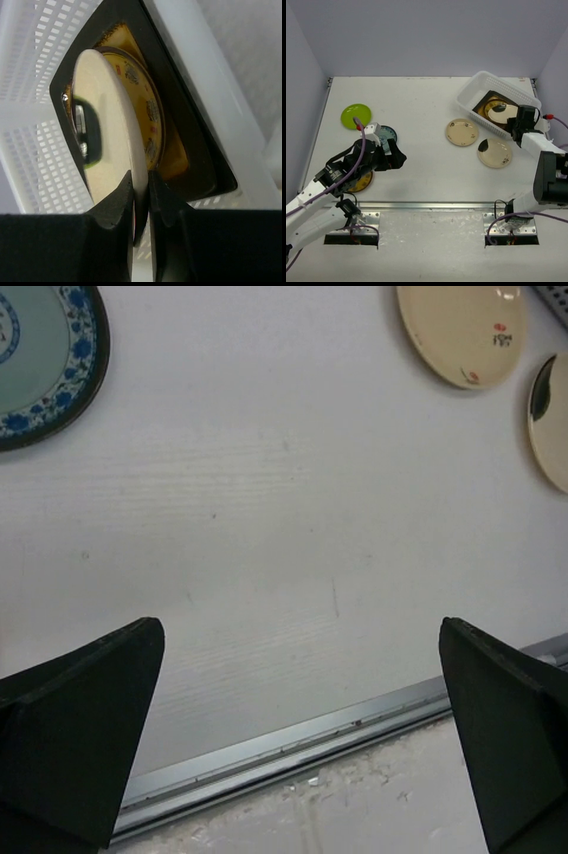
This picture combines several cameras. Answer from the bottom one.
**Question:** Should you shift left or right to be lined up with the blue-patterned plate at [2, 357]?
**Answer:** left

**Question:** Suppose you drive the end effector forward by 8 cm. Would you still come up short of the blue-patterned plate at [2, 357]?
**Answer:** yes

